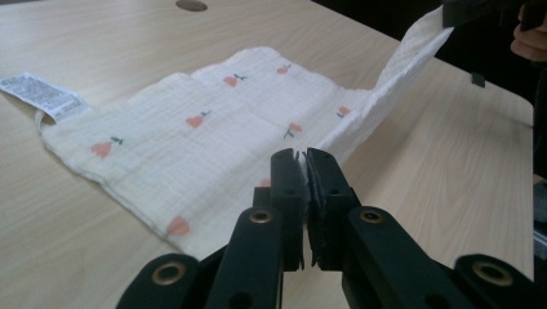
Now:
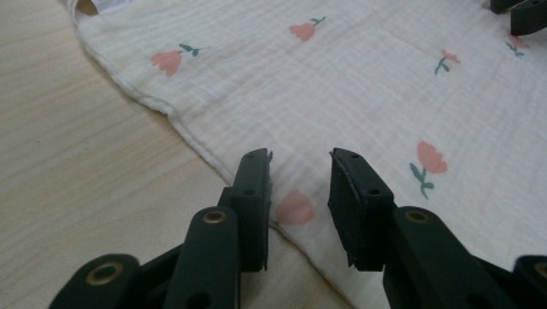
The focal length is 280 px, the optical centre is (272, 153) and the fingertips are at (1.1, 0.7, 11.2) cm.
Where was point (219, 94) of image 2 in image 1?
[135, 166]
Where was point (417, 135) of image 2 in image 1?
[263, 177]
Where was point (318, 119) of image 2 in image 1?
[198, 175]
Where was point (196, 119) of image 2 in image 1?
[118, 183]
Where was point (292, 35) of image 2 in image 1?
[187, 124]
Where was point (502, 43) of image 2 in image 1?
[334, 114]
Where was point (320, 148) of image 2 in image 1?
[197, 192]
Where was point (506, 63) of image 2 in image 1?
[333, 127]
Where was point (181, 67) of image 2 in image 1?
[110, 152]
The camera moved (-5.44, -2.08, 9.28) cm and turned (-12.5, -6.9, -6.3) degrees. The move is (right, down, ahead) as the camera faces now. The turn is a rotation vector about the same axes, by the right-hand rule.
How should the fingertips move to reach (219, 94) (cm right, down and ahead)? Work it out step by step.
In image 1: (135, 166)
Lens distortion: small
Corrected for the turn = (135, 166) rotated by (12.5, 6.9, 6.3) degrees = (175, 92)
Parallax in x = 175 − 219 = -44 px
Pixels from centre = 175 − 272 = -97 px
Depth = (focal length × move right − pixels from centre × move ahead) / parallax = (280 × (-5.44) − (-97) × 9.28) / (-44) = (-1523.2 − (-900.16)) / (-44) = -623.04 / (-44) = 14.2 cm
Right of the camera = (x − centre x) × depth / focal length = (219 − 272) × 14.2 / 280 = -2.7 cm
Down from the camera = (y − centre y) × depth / focal length = (94 − 153) × 14.2 / 280 = -3.0 cm
Offset = (right, down, depth) − fingertips = (-2.7, -3.0, 14.2) − (1.1, 0.7, 11.2) = (-3.8, -3.7, 3.0) cm
Would the fingertips close on that exact spot? no
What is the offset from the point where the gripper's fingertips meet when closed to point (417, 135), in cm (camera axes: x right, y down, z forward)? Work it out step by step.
In image 1: (263, 177)
Lens distortion: small
Corrected for the turn = (263, 177) rotated by (12.5, 6.9, 6.3) degrees = (298, 116)
Parallax in x = 298 − 417 = -119 px
Pixels from centre = 298 − 272 = 26 px
Depth = (focal length × move right − pixels from centre × move ahead) / parallax = (280 × (-5.44) − 26 × 9.28) / (-119) = (-1523.2 − 241.28) / (-119) = -1764.48 / (-119) = 14.8 cm
Right of the camera = (x − centre x) × depth / focal length = (417 − 272) × 14.8 / 280 = 7.7 cm
Down from the camera = (y − centre y) × depth / focal length = (135 − 153) × 14.8 / 280 = -1.0 cm
Offset = (right, down, depth) − fingertips = (7.7, -1.0, 14.8) − (1.1, 0.7, 11.2) = (6.6, -1.7, 3.6) cm
Would the fingertips close on that exact spot? no
